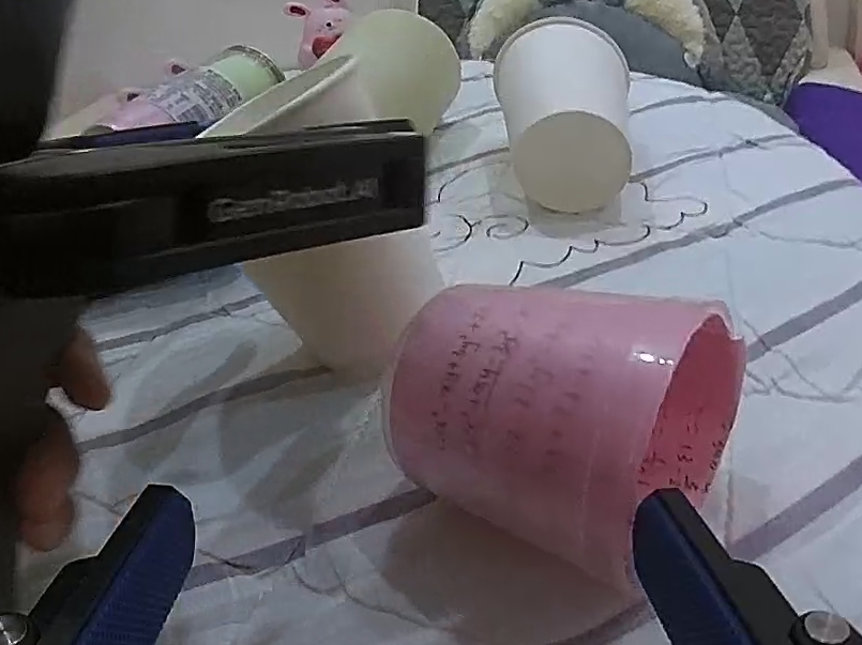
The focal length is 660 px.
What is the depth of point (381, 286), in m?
0.20
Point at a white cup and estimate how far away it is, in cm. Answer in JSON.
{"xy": [347, 297], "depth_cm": 19.7}
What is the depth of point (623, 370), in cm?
12.1
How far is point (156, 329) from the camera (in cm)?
26.0
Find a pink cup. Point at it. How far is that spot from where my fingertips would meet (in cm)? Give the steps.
Where the fingertips would meet: pixel (415, 504), depth ≈ 12.9 cm
Pink cup: pixel (543, 409), depth ≈ 12.7 cm
Forward = object depth - fingertip depth = 12.7 - 12.9 = -0.2 cm
Right of the fingertips ≈ 2.5 cm
Down from the fingertips ≈ -2.0 cm
Straight-line distance = sqrt(forward^2 + right^2 + down^2) = sqrt((-0.2)^2 + 2.5^2 + (-2.0)^2) = 3.2 cm
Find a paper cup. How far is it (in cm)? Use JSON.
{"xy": [561, 75], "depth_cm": 27.7}
